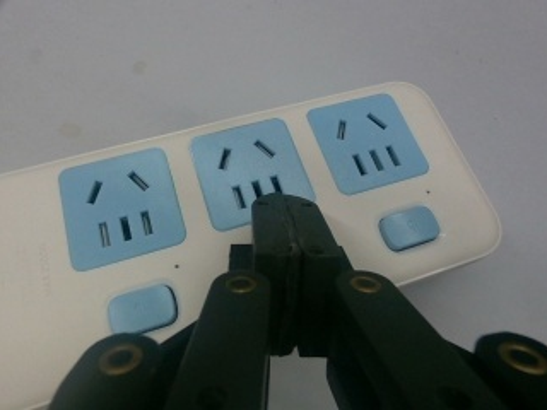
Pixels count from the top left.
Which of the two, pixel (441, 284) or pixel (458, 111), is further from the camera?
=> pixel (458, 111)
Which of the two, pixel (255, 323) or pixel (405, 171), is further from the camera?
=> pixel (405, 171)
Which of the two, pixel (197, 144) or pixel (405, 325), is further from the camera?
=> pixel (197, 144)
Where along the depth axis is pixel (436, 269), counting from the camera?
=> 11.8 cm
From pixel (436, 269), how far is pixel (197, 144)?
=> 8.6 cm
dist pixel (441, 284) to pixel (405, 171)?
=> 5.0 cm
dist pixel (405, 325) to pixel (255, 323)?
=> 2.5 cm
